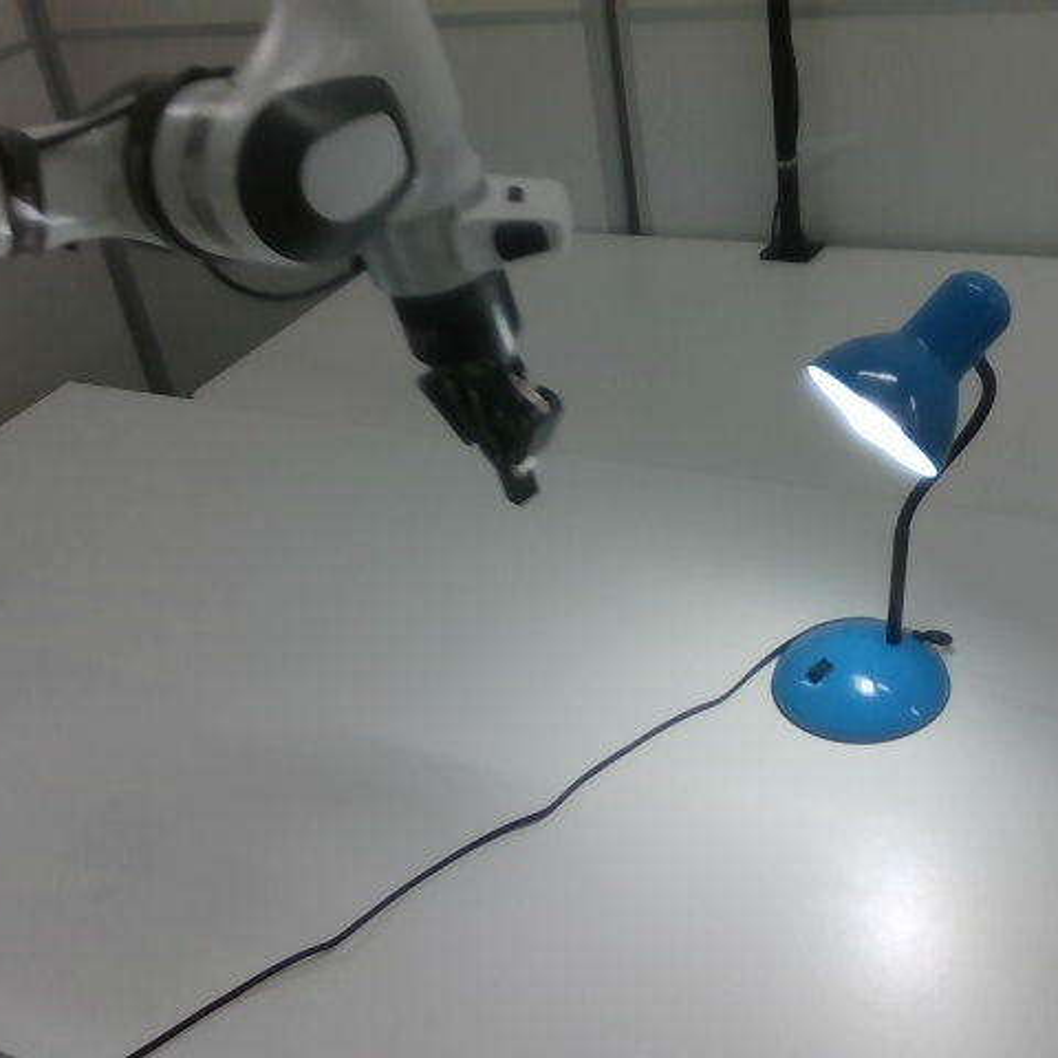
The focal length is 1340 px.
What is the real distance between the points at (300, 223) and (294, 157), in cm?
3.4
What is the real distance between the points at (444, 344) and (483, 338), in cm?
2.5
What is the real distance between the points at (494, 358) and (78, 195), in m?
0.256
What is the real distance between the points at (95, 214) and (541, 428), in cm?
29.3
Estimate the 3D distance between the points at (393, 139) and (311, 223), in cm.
6.8
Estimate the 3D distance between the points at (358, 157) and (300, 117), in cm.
3.6
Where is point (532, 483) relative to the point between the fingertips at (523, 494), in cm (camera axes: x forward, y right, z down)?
-1.4, 0.7, -0.7
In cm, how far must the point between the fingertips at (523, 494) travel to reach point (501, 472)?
2.9
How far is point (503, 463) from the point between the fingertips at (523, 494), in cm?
3.7
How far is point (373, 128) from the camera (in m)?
0.705
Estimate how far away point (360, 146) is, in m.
0.702
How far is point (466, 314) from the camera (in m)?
0.819
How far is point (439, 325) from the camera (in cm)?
82.0
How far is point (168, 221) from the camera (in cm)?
73.3
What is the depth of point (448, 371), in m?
0.886
